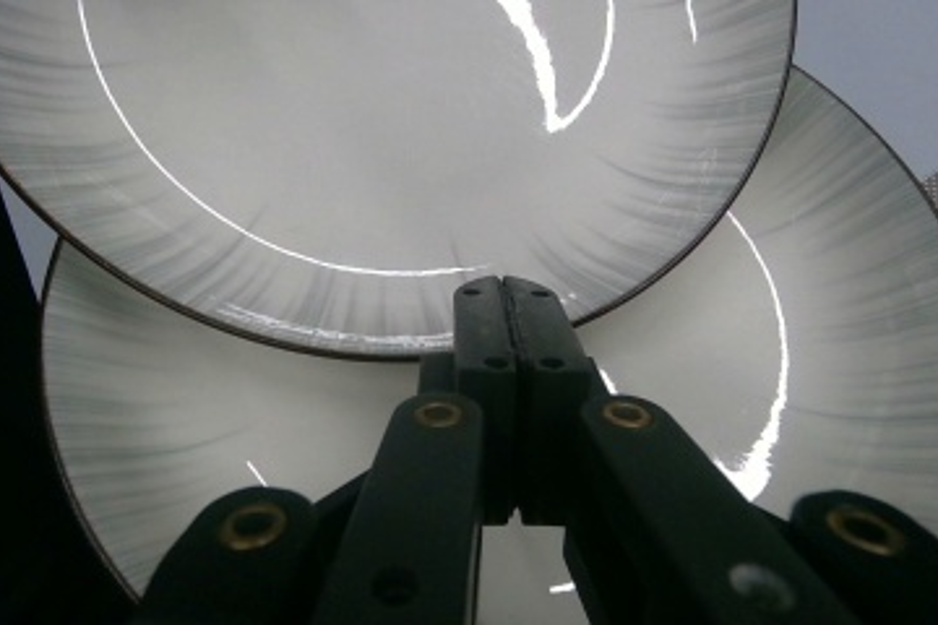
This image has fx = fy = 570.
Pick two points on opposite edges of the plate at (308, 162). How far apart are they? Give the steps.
Real size ≈ 14.4 cm
Edges: (9, 178), (743, 178)
Size in pixels = 743 - 9 = 734 px
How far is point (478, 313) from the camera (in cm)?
9.1
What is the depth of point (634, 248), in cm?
12.7
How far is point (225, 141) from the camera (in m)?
0.134
